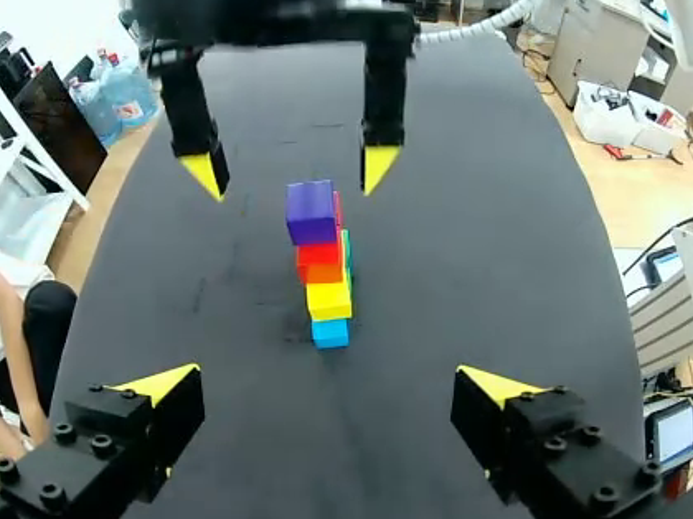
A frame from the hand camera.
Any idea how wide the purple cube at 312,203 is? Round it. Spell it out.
three centimetres
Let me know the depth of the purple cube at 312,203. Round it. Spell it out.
twenty-two centimetres
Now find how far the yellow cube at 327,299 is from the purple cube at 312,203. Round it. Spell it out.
seven centimetres
